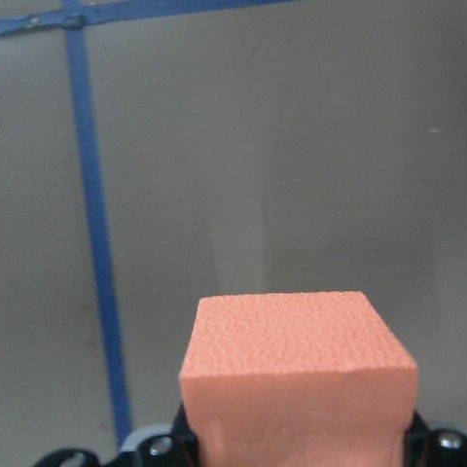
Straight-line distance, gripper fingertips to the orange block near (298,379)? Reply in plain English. Measured at the fingertips, my distance to the orange block near (298,379) is 4.2 centimeters.
